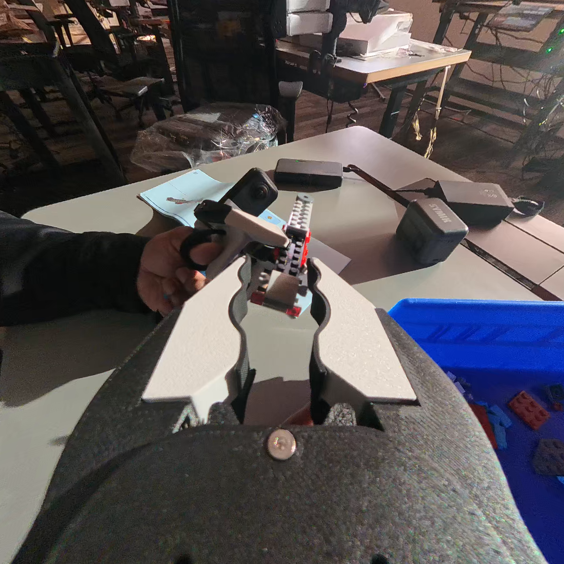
Pixel (85,3) is how far from the camera?
A) 51.4 inches
B) 200.8 inches
C) 80.9 inches
D) 127.5 inches
Answer: C) 80.9 inches
Pixel (69,331) is how far from the camera?
A) 32.2 inches
B) 10.7 inches
C) 18.5 inches
D) 6.1 inches
Answer: B) 10.7 inches
Pixel (133,57) is how far from the camera?
A) 100.7 inches
B) 49.9 inches
Answer: A) 100.7 inches
Pixel (366,222) is how far from the camera?
A) 7.8 inches
B) 15.3 inches
C) 2.0 inches
D) 4.0 inches
Answer: B) 15.3 inches
Pixel (536,327) is how far from the camera?
A) 1.9 inches
B) 7.5 inches
C) 15.0 inches
D) 3.8 inches
Answer: B) 7.5 inches
